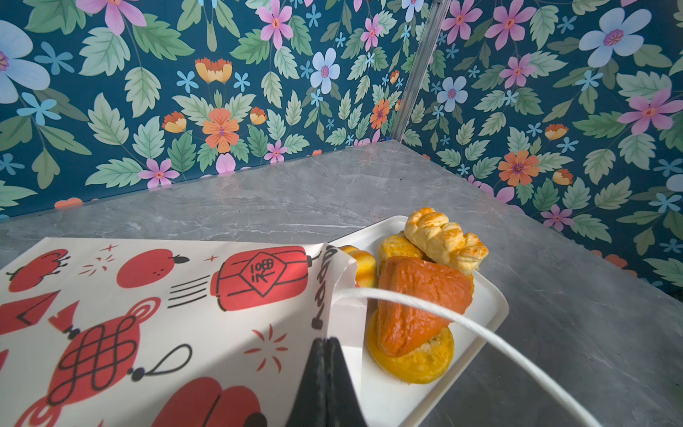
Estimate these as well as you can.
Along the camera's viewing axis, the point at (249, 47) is 0.43 meters out.
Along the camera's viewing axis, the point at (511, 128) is 0.61 meters out.
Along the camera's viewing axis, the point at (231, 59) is 0.42 meters out.
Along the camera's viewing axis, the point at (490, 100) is 0.63 meters out.
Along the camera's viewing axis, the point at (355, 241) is 0.40 meters out.
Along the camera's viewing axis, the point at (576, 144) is 0.53 meters out.
